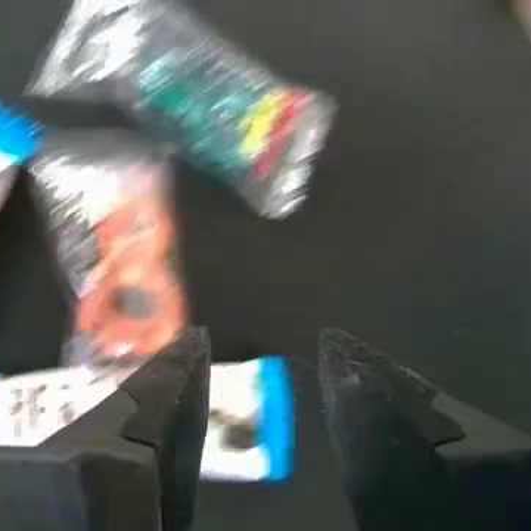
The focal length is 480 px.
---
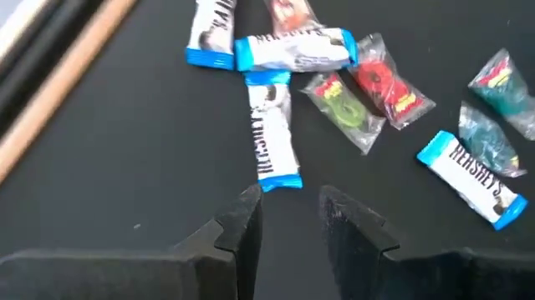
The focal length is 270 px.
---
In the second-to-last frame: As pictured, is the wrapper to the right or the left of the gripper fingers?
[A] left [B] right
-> [A]
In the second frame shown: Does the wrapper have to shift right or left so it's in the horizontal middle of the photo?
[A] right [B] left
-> [B]
